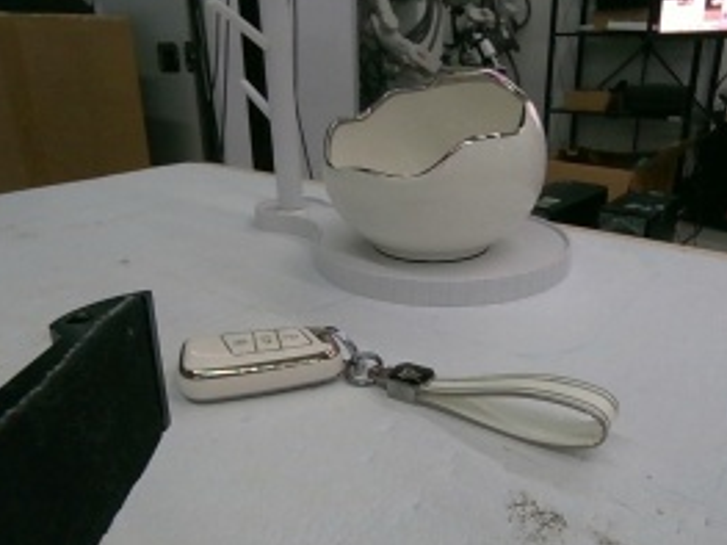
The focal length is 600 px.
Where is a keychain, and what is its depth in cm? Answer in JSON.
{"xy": [554, 410], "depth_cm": 23.4}
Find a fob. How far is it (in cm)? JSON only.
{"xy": [252, 363], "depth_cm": 24.4}
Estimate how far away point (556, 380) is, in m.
0.220
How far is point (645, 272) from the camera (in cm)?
37.4
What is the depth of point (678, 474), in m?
0.197
